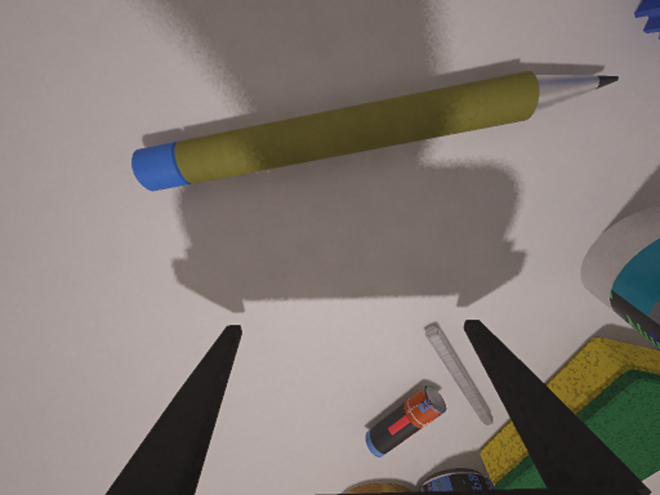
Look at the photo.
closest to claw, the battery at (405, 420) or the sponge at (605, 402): The battery.
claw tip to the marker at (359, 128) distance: 7.7 centimeters.
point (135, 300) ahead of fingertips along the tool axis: 1.0 centimeters.
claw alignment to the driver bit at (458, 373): Right 5.3 centimeters, down 3.6 centimeters.
